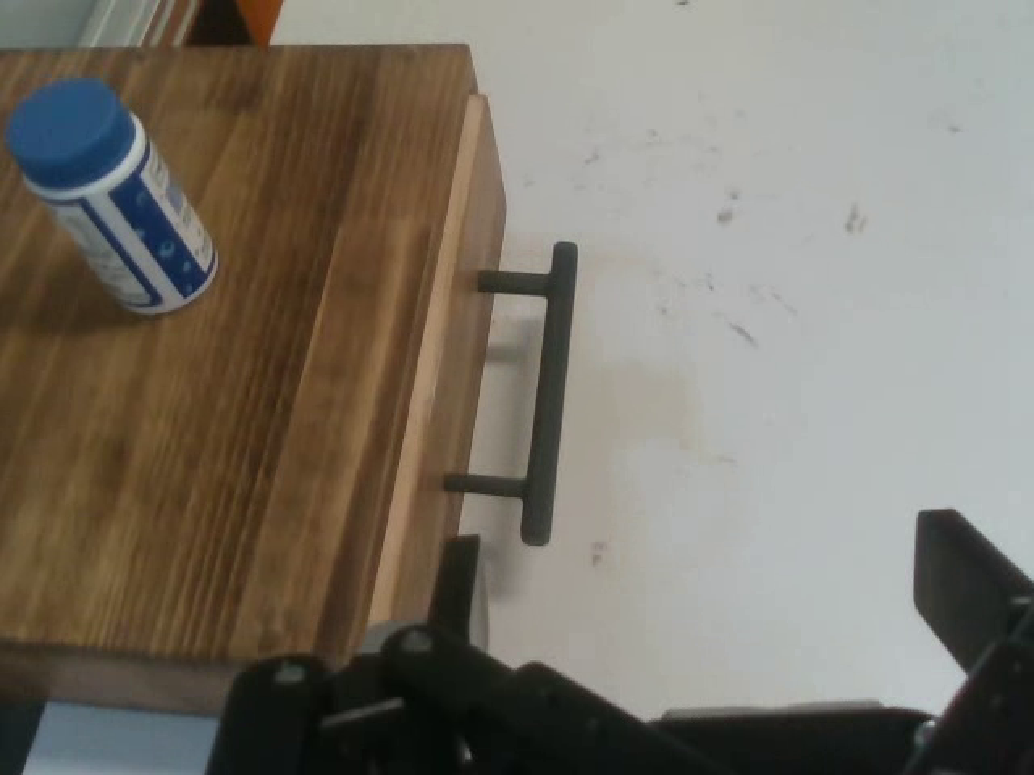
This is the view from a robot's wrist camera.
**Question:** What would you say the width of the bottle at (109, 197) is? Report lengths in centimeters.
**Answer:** 5.0 centimeters.

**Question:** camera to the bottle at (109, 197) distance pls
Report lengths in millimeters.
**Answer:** 409 millimeters.

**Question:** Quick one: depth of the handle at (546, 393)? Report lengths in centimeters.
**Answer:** 51.7 centimeters.

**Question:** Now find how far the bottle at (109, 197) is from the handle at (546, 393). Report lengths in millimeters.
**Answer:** 229 millimeters.

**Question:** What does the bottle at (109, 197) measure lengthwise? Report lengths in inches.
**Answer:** 4.5 inches.

